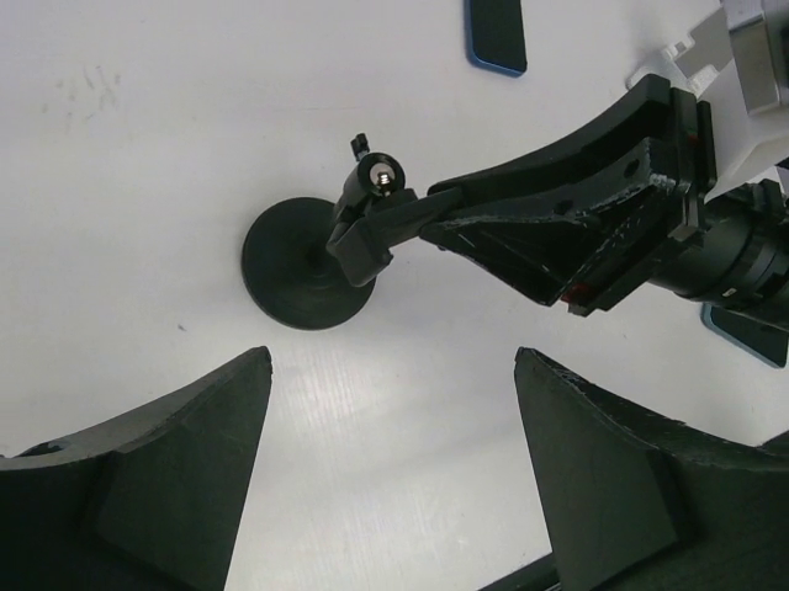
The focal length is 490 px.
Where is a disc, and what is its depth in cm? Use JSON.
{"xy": [294, 280], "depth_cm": 38.5}
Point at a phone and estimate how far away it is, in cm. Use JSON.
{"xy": [494, 21], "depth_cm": 52.5}
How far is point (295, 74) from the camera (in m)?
0.433
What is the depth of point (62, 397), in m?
0.325
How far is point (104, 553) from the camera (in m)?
0.068
